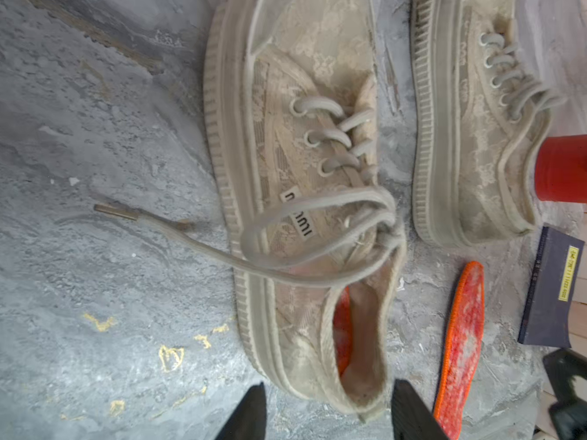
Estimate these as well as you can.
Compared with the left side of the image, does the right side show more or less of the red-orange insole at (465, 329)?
more
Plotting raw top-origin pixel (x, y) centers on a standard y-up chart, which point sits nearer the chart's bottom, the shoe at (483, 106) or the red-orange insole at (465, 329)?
the shoe
